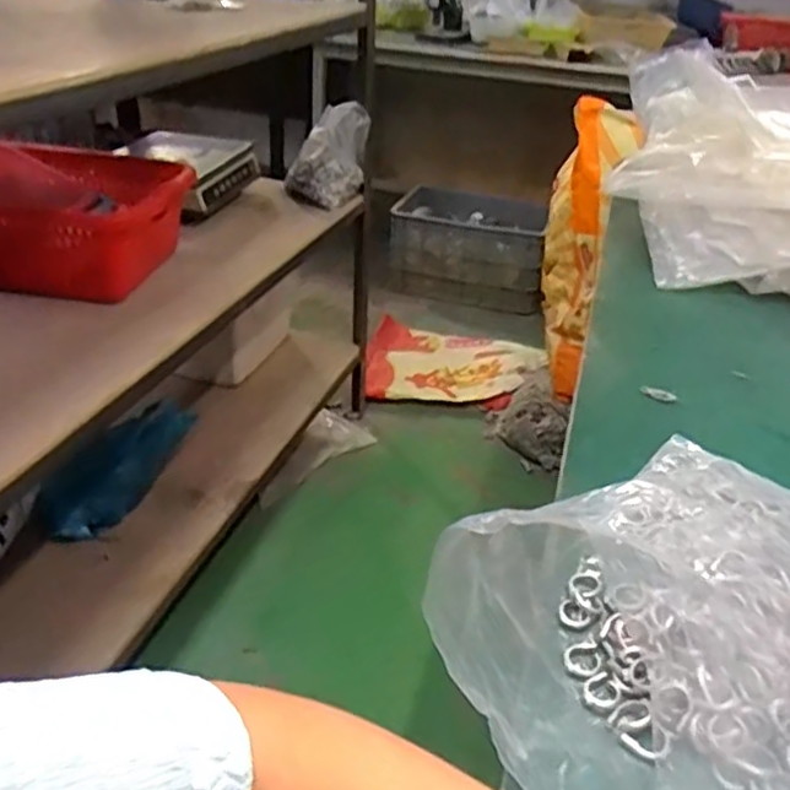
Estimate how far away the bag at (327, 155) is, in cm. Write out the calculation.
Edge pixels: (360, 103), (307, 202)
Real span ≈ 21.8 cm
Span in pixels = √((360 − 307)² + (202 − 103)²) = 112 px
Focal length ≈ 770 px
Distance = focal length × real span / span in pixels = 770 × 21.8 / 112 = 149.9 cm
